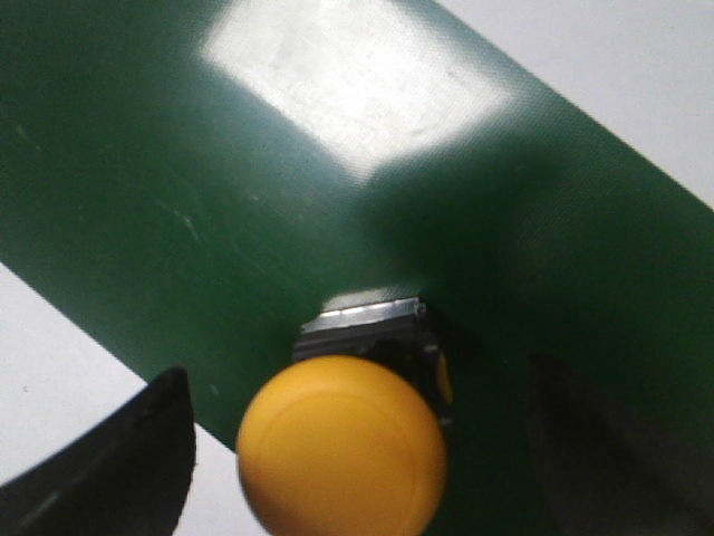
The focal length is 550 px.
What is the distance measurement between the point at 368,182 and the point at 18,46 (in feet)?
0.403

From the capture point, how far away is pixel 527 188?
15.9cm

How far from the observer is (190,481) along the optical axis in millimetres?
111

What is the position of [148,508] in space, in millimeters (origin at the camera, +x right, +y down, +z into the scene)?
(-34, 42, 91)

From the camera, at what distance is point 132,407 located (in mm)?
94

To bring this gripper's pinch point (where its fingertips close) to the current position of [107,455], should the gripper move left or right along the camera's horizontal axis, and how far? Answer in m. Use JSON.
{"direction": "left", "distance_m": 0.039}

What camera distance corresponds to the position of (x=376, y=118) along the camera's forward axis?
6.46 inches

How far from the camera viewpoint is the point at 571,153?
156mm

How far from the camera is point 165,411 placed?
0.320 feet

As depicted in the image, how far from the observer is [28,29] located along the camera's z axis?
179 millimetres

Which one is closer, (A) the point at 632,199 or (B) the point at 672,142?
(A) the point at 632,199

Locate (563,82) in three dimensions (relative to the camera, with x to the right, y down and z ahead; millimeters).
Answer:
(81, -66, 212)

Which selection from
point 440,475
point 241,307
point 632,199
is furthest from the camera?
point 241,307

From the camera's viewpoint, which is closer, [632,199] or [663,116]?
[632,199]

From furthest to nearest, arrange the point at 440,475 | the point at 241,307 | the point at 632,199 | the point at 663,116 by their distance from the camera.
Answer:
the point at 663,116 → the point at 241,307 → the point at 632,199 → the point at 440,475

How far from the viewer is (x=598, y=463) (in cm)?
8.5

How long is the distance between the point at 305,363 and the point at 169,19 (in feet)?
0.402

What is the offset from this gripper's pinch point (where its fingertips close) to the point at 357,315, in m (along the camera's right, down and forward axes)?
(-0.002, -0.014, 0.044)

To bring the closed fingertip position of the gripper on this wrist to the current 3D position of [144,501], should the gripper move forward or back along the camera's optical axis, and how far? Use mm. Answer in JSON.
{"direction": "back", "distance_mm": 27}

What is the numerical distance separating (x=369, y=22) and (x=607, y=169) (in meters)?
0.080

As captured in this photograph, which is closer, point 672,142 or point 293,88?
point 293,88

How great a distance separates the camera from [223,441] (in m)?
0.180

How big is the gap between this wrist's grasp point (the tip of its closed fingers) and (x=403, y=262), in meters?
0.060

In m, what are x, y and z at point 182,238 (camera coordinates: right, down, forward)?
(-0.055, -0.005, 0.177)

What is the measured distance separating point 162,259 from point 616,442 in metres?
0.142

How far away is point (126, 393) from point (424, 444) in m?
0.208

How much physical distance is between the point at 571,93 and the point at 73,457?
0.203 m
